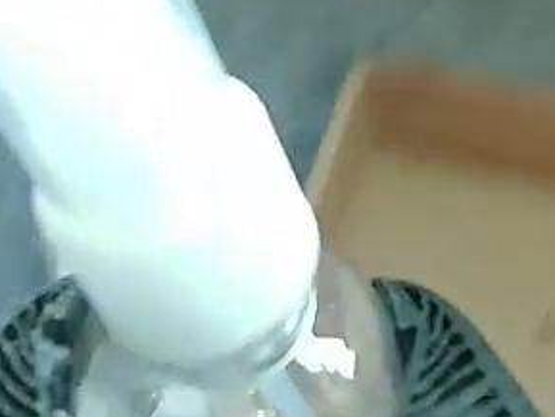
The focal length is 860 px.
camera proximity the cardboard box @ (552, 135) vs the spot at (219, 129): the spot at (219, 129)
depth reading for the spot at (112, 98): 3.1 inches
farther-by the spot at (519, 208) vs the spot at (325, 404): 8.2 inches
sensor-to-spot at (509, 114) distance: 11.7 inches
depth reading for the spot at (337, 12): 14.1 inches
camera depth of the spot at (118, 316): 3.7 inches
